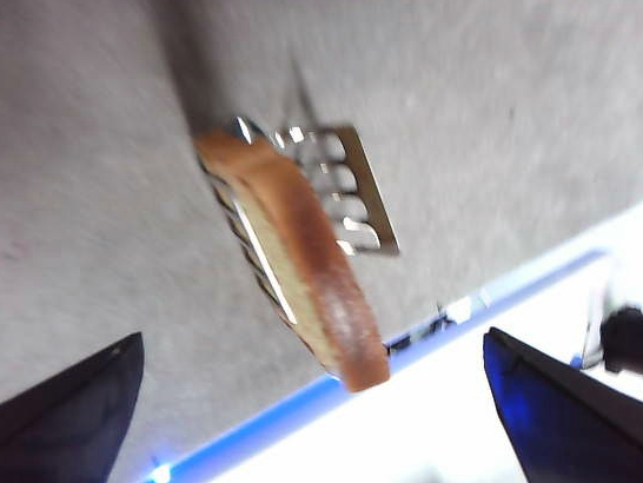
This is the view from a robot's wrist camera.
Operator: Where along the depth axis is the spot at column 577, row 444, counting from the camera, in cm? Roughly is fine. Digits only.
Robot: 8
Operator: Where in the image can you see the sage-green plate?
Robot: not visible
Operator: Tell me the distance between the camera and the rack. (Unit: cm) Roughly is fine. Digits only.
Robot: 34
